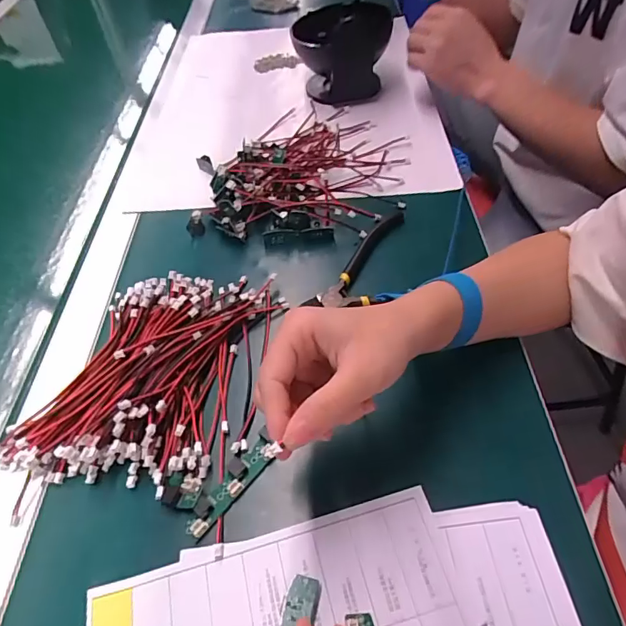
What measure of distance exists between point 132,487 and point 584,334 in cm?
33.5

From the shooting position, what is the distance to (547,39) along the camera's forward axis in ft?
1.86

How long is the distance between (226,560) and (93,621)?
0.258 ft

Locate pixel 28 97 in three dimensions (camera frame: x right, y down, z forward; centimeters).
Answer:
(-66.0, -50.1, 105.1)

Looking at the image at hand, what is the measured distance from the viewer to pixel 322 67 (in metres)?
0.59

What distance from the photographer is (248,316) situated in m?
0.38

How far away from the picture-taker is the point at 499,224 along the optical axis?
27.11 inches

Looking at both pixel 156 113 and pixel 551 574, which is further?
pixel 156 113

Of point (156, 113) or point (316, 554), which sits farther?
point (156, 113)

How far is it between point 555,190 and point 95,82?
1.15 meters

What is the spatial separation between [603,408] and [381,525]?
3.132ft

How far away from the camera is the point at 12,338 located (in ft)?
1.32

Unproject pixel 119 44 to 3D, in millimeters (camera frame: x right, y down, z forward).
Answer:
(-612, -852, 1433)

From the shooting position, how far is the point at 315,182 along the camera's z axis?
477mm

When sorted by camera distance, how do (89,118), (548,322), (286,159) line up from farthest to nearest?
(89,118), (286,159), (548,322)

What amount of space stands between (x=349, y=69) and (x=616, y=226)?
0.43 meters

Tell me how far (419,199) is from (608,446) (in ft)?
3.14

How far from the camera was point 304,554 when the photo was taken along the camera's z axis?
0.912 ft

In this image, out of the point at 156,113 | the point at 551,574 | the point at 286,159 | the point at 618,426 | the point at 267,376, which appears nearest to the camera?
the point at 267,376

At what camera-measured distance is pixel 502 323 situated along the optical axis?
1.098ft

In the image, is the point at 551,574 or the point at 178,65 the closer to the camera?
the point at 551,574

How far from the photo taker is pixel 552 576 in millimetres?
264

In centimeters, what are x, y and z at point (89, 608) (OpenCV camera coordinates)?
(-12.9, 17.0, 26.9)
